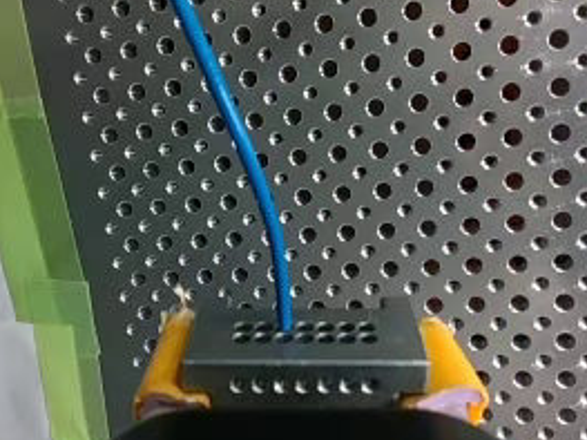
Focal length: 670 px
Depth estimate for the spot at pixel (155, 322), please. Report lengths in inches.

14.8

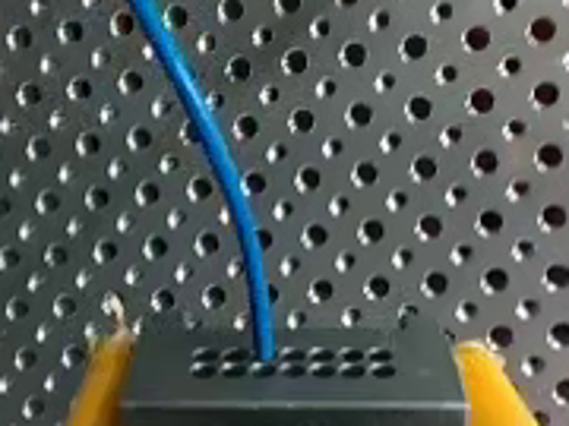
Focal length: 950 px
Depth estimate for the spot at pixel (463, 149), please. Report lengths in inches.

12.4

